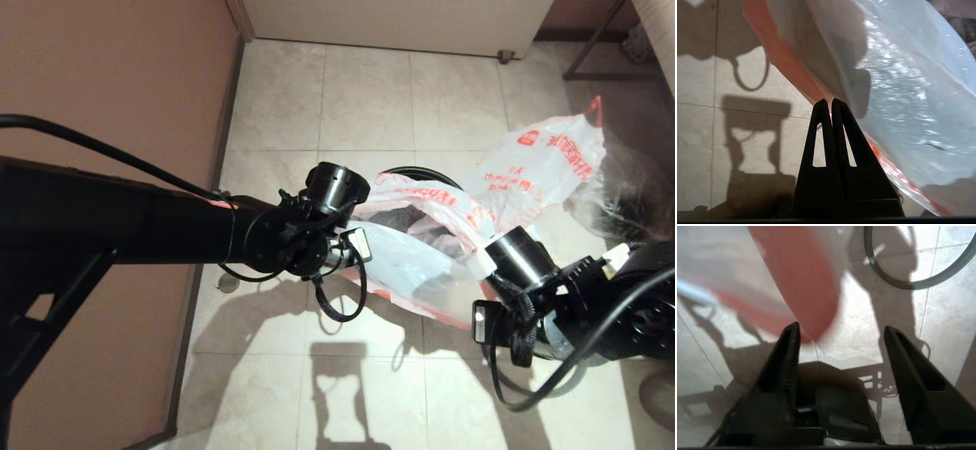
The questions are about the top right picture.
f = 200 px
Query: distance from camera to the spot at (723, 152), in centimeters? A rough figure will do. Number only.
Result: 47
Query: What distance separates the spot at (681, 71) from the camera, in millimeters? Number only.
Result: 365
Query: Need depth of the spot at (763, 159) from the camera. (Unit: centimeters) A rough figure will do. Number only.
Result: 51
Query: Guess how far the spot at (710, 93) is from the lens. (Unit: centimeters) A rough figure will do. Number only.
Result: 40
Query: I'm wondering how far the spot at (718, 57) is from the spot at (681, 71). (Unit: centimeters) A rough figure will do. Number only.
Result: 8
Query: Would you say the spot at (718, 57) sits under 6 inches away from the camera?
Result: no
